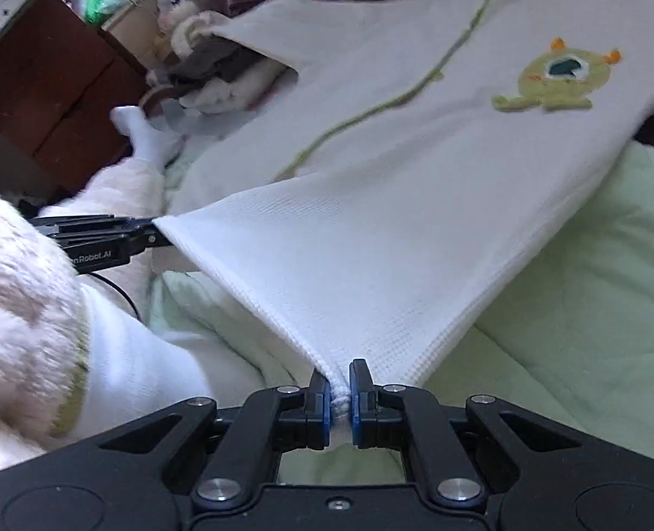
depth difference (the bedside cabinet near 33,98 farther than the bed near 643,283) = 0.57 m.
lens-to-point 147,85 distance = 0.98 m.
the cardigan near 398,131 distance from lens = 0.37 m.
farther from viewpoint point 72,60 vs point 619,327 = Point 72,60.
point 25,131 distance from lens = 0.77 m.
